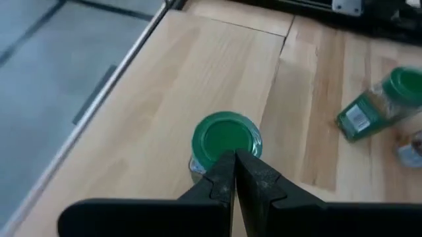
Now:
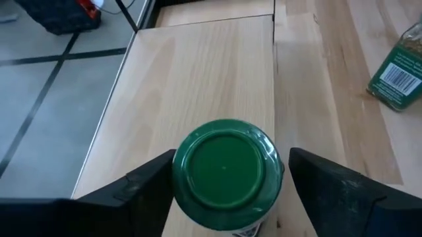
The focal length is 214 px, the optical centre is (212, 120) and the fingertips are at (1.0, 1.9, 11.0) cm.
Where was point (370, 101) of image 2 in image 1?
[334, 129]
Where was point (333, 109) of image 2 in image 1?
[306, 127]
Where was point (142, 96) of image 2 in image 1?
[160, 69]
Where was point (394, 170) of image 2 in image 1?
[333, 181]
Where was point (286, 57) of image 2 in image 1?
[284, 74]
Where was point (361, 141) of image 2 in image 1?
[317, 156]
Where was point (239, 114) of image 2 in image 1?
[236, 107]
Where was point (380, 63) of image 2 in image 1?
[349, 102]
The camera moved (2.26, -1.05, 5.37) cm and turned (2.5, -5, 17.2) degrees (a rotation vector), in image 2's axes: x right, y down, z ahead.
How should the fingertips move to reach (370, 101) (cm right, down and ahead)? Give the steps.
Match in image 1: (334, 129)
Lens distortion: small
With the camera's turn undone = (334, 129) rotated by (-2.5, 5, -17.2) degrees = (358, 98)
Shift in x = 358 - 370 = -12 px
Pixels from centre = 358 - 212 = 146 px
Depth = (focal length * move right - pixels from centre * move ahead) / shift = (214 * 2.26 - 146 * 5.37) / (-12) = (483.64 - 784.02) / (-12) = -300.38 / (-12) = 25.0 cm
Right of the camera: about 18.7 cm
Down from the camera: about -2.3 cm
From the fingertips = (right, down, depth) - fingertips = (18.7, -2.3, 25.0) - (1.0, 1.9, 11.0) = (17.7, -4.2, 14.0) cm
If I closed now, would that point be between the fingertips? no
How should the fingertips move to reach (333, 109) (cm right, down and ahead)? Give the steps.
Match in image 1: (306, 127)
Lens distortion: small
With the camera's turn undone = (306, 127) rotated by (-2.5, 5, -17.2) degrees = (328, 105)
Shift in x = 328 - 333 = -5 px, too small to triangulate
Estimated depth: about 24.9 cm
Right of the camera: about 14.3 cm
Down from the camera: about -1.3 cm
From the fingertips = (right, down, depth) - fingertips = (14.3, -1.3, 24.9) - (1.0, 1.9, 11.0) = (13.3, -3.2, 13.9) cm
If I closed now, would that point be between the fingertips? no
